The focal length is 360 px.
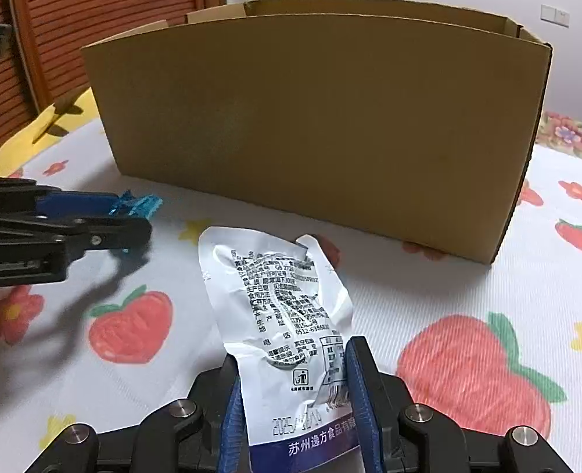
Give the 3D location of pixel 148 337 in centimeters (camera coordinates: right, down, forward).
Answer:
(-6.9, 4.9, 15.9)

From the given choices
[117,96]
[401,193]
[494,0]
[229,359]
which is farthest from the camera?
[494,0]

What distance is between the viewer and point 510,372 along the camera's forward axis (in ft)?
0.42

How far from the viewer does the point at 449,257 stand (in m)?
0.18

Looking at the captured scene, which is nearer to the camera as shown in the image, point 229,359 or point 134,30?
point 229,359

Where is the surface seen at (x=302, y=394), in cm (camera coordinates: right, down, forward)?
(0.3, 4.7, 9.9)

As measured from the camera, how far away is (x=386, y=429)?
2.76 inches

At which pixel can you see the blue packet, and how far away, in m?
(137, 204), 0.199 m

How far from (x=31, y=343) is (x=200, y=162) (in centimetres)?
15.9

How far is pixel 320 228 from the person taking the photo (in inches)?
8.42

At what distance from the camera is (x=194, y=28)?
165 mm

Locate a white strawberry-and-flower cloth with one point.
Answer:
(570, 273)

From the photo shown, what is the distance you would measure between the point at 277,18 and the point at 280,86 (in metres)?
0.04

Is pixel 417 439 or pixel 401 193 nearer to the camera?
pixel 417 439

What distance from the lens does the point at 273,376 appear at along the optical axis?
0.10 meters

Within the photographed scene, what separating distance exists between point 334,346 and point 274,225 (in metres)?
0.12

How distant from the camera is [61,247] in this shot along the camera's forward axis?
12.2cm

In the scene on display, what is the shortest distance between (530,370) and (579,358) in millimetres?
33

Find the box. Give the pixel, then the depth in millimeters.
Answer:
[320,122], 173 millimeters

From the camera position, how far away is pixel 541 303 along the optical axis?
0.15 m

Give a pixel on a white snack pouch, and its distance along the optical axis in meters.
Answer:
(286, 308), 0.113 meters
